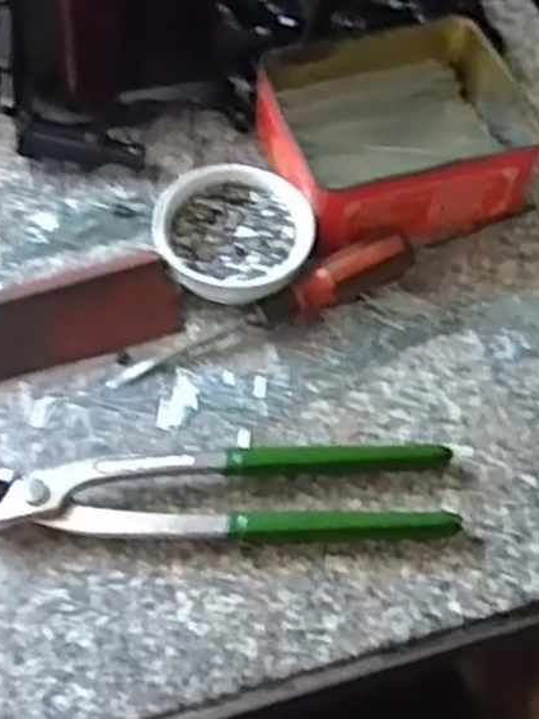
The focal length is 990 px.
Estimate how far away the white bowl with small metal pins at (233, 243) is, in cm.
47.8
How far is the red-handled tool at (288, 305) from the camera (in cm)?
45.8
